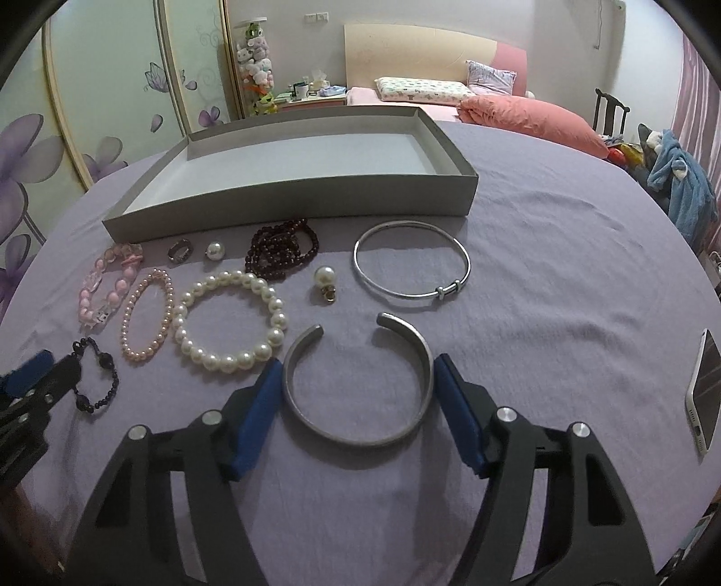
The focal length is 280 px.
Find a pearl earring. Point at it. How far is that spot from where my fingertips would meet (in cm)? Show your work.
Where the fingertips would meet: at (361, 370), depth: about 12.9 cm
Pearl earring: at (324, 277), depth: about 14.7 cm
Ahead = object depth - fingertip depth = 14.7 - 12.9 = 1.8 cm
Right of the fingertips: about -2.0 cm
Down from the fingertips: about -4.5 cm
Straight-line distance = sqrt(ahead^2 + right^2 + down^2) = sqrt(1.8^2 + (-2.0)^2 + (-4.5)^2) = 5.2 cm
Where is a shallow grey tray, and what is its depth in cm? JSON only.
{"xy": [351, 159], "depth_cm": 25.3}
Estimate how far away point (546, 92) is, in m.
1.519
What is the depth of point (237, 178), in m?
0.244
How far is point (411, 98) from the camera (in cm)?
139.2
